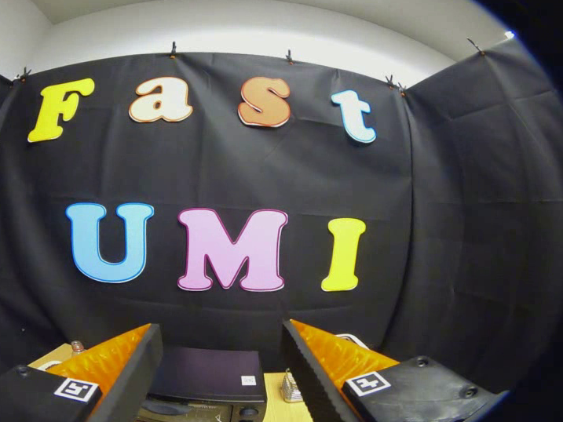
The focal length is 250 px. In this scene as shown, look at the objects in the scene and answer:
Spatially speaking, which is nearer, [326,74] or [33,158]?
[33,158]

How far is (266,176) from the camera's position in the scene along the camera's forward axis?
81.3 cm

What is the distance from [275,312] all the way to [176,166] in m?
0.647

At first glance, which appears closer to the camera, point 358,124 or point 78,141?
point 78,141

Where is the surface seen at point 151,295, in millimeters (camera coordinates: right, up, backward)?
(-405, -320, -698)

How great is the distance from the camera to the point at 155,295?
2.299 feet

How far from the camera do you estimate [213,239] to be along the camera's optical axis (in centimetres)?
75.5

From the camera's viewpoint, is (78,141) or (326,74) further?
(326,74)

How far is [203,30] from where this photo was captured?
83.6 cm

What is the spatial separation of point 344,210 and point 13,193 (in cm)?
125.5

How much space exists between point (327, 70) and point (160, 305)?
4.022 ft

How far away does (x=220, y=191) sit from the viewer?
767mm

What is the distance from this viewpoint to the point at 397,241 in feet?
3.101

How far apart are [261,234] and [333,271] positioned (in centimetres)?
30.2

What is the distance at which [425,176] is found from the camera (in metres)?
0.954

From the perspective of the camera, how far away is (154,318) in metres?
0.694

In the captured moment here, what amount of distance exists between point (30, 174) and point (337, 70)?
4.468ft

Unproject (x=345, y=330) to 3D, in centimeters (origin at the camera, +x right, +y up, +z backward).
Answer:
(28.4, -53.0, -87.6)

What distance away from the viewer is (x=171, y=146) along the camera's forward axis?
734 millimetres

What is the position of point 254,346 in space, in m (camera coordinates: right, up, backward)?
(-0.066, -0.552, -0.778)

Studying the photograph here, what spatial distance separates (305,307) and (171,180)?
2.202 feet
